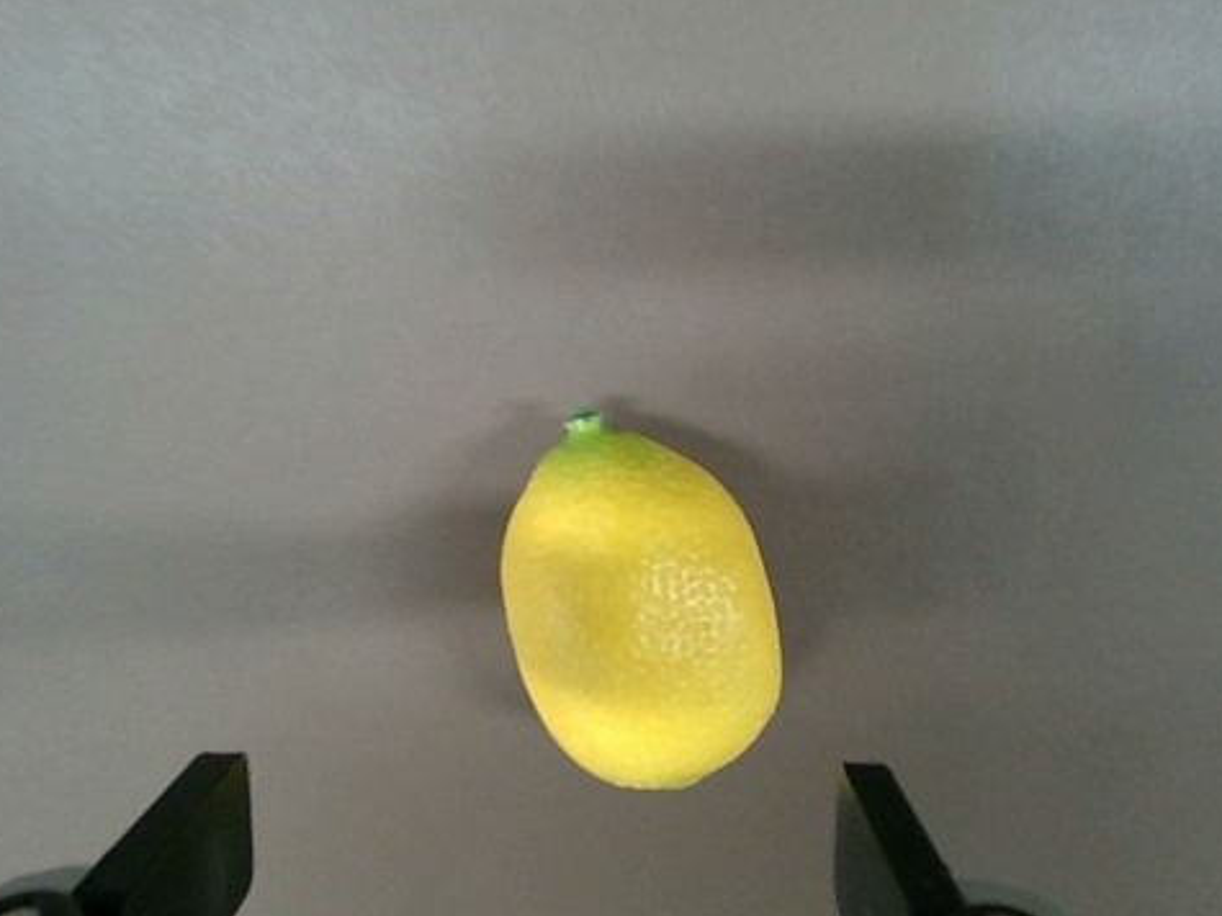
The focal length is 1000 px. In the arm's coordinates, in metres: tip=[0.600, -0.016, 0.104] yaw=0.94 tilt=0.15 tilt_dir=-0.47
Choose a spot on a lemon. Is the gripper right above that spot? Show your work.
Lemon: at (636, 590)
Where the gripper would land: (553, 656)
Gap right in the image ≈ 0.018 m
Gap up in the image ≈ 0.016 m
Image right, in the arm's axes = (cos(yaw), sin(yaw)) = (cos(0.94), sin(0.94)) = (0.590, 0.808)
Image up, in the arm's axes = (-sin(yaw), cos(yaw)) = (-0.808, 0.590)
Move = gap right × image right + gap up × image up = 0.018 × (0.590, 0.808) + 0.016 × (-0.808, 0.590) = (-0.002, 0.024) m
Goal = tip + move = (0.600, -0.016) + (-0.002, 0.024) = (0.598, 0.008) m
Length of the move = √((-0.002)² + 0.024²) = 0.024 m
Lined up (within 0.02 m)? 0.024 ≥ 0.02, so no
